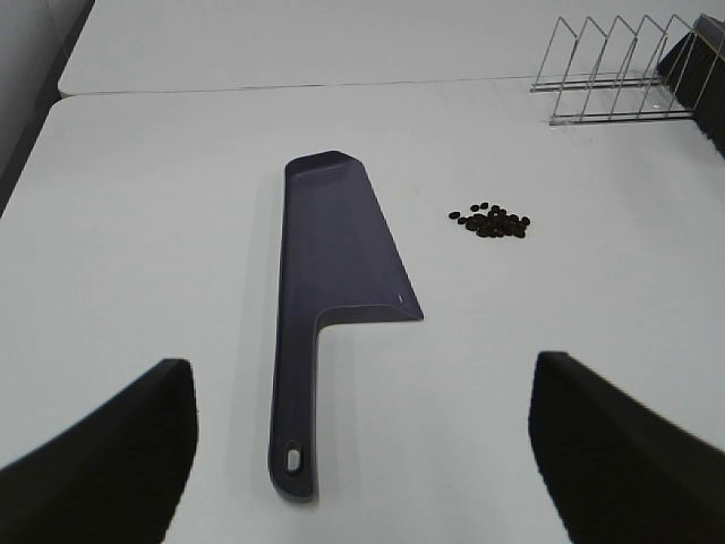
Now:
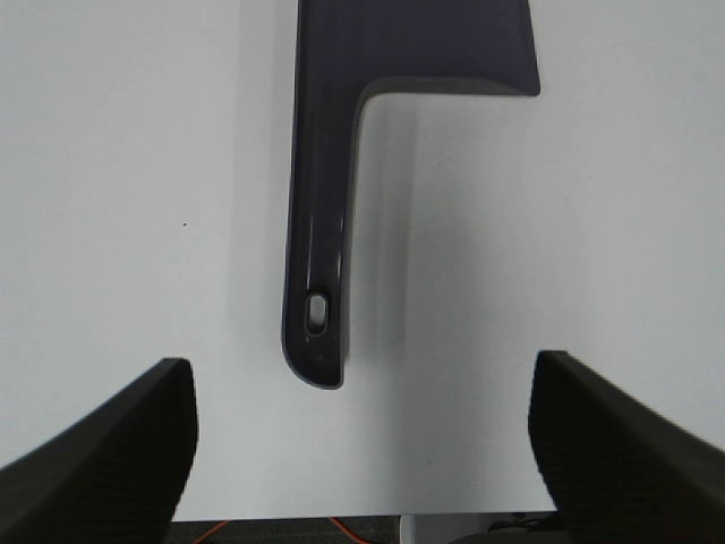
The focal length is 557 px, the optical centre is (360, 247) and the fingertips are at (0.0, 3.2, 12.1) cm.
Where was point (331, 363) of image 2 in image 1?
[306, 486]
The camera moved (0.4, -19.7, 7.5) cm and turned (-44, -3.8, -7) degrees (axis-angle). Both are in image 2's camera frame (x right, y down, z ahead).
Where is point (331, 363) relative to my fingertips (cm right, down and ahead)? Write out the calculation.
In image 1: (306, 486)
Lens distortion: small
Corrected for the turn = (306, 486) rotated by (44, 3.8, 7) degrees = (344, 30)
Disparity in y = 30 - 363 = -333 px
Pixels from centre = 30 - 247 = -217 px
Depth = (focal length * move down - pixels from centre * move ahead) / disparity = (557 * (-19.7) - (-217) * 7.5) / (-333) = (-10972.9 - (-1627.5)) / (-333) = -9345.4 / (-333) = 28.1 cm
Right of the camera = (x - centre x) * depth / focal length = (331 - 360) * 28.1 / 557 = -1.5 cm
Down from the camera = (y - centre y) * depth / focal length = (363 - 247) * 28.1 / 557 = 5.9 cm
From the fingertips = (right, down, depth) - fingertips = (-1.5, 5.9, 28.1) - (0.0, 3.2, 12.1) = (-1.5, 2.7, 16.0) cm
Is that point where the fingertips would close? no
